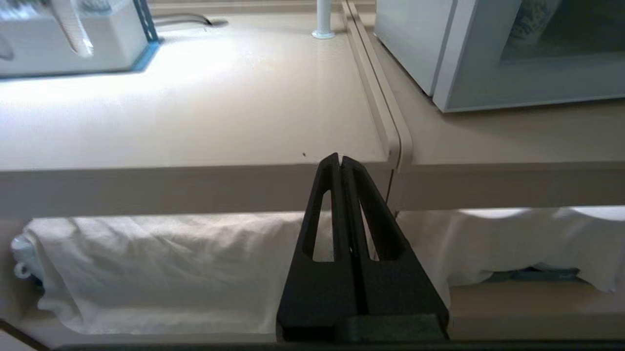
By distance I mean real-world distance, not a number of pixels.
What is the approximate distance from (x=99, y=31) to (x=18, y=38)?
13.8 cm

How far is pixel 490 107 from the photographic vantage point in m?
0.476

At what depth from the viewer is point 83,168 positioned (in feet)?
1.327

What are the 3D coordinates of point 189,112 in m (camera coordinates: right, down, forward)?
(-0.194, -0.108, 0.502)

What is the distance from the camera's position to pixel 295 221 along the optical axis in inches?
26.26

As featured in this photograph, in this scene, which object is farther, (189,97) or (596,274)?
(596,274)

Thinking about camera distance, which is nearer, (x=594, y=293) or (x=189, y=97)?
(x=189, y=97)

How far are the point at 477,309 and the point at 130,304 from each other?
84.4 cm

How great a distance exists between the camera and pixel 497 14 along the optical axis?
386mm

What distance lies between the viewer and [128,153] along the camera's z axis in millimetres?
426

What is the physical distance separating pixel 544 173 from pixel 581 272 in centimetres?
53.8

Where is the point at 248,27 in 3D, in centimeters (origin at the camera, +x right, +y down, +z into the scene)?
(-16.3, -39.8, 81.7)

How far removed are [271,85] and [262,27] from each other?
33.9cm

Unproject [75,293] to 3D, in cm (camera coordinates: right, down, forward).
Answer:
(-56.8, 27.0, 76.0)

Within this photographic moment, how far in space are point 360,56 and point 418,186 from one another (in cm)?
29.9

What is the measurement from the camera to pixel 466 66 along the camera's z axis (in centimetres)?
42.7

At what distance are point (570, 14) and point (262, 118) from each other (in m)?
0.548

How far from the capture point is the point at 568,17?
0.536 m

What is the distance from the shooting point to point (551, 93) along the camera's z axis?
47.5cm

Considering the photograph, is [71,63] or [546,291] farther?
[546,291]

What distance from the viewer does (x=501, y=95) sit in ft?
1.527

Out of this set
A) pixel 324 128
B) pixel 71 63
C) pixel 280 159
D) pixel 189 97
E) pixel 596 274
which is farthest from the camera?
pixel 596 274

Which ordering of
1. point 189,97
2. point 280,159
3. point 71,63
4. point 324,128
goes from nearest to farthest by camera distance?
point 280,159 → point 324,128 → point 189,97 → point 71,63
